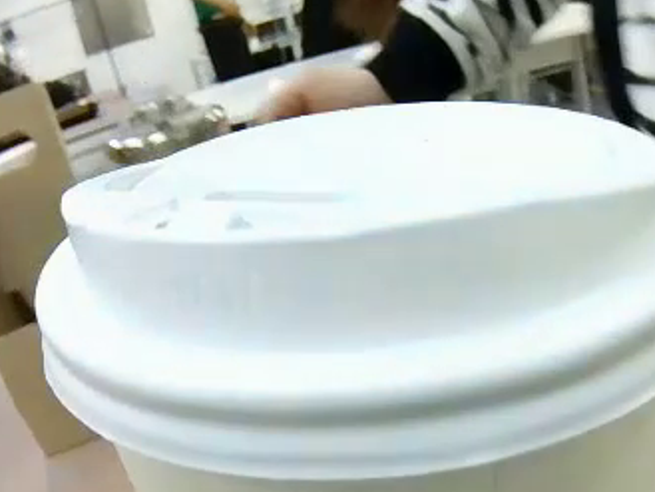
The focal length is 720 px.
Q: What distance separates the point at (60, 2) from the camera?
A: 577.6 centimeters.
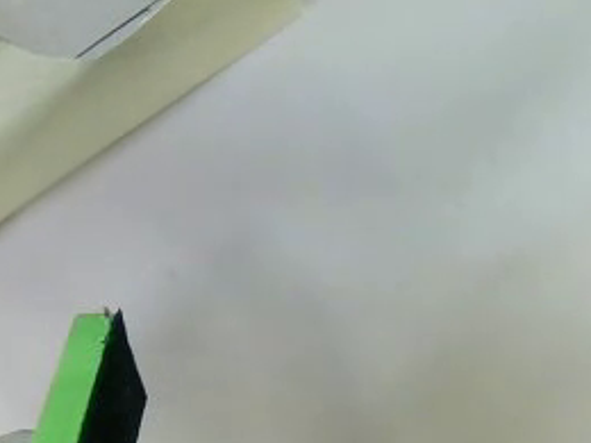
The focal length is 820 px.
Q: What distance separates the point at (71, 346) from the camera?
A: 12.6 centimeters.
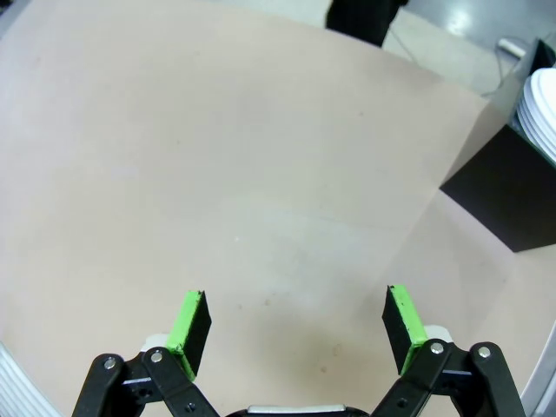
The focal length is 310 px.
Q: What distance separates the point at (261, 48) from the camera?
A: 34.3 centimeters.
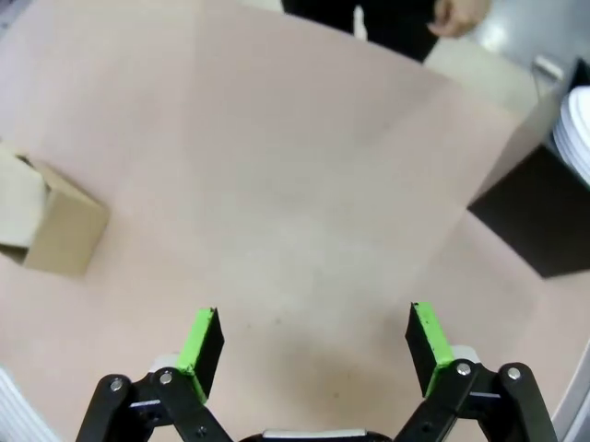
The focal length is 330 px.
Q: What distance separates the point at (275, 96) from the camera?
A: 33.2 centimeters.
